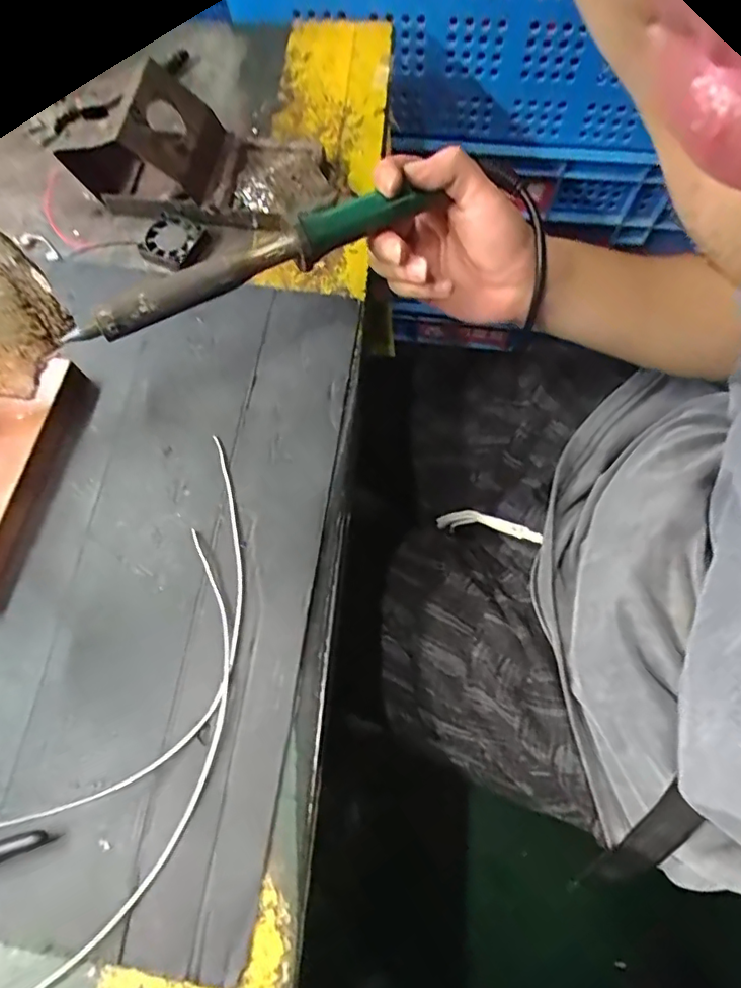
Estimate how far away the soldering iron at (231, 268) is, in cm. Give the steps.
Edge pixels: (67, 343), (419, 189)
True span parallel to the image plane ≈ 22.2 cm
Span in pixels = √((419 − 67)² + (343 − 189)²) = 384 px
Focal length ≈ 580 px
Distance = focal length × true span ÷ span in pixels = 580 × 22.2 ÷ 384 = 33.5 cm
